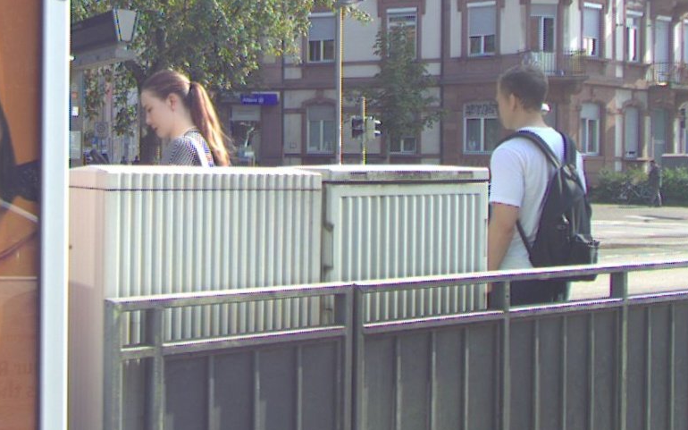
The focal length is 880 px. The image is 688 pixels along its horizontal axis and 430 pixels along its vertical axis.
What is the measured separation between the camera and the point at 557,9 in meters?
36.0

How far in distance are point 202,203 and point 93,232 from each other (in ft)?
1.16

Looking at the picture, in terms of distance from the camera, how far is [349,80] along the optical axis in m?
37.6

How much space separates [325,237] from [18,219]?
1.14 m

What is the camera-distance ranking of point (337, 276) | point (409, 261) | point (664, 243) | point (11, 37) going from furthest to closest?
point (664, 243) > point (409, 261) > point (337, 276) > point (11, 37)

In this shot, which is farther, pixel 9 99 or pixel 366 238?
pixel 366 238

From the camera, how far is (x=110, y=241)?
7.89 ft

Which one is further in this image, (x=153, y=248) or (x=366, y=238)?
(x=366, y=238)

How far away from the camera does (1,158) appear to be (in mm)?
2072

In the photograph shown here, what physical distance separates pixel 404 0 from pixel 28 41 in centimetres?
3604

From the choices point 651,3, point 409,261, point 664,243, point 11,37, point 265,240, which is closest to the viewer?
point 11,37

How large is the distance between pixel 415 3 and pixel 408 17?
0.65 metres

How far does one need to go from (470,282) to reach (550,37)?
3438 centimetres

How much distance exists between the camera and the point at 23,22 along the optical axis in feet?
6.71

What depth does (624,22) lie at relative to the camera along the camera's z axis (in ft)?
129

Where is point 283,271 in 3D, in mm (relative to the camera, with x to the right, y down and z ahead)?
(-199, 169, 2814)

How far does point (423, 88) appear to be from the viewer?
37.1 meters

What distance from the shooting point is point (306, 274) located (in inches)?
114

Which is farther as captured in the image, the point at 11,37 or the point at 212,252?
the point at 212,252

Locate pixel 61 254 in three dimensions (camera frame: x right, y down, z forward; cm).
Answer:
(-81, 11, 243)

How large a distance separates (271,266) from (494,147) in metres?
1.52

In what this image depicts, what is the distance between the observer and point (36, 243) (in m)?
2.09

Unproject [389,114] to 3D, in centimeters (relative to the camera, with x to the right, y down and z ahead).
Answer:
(151, -348, 3273)
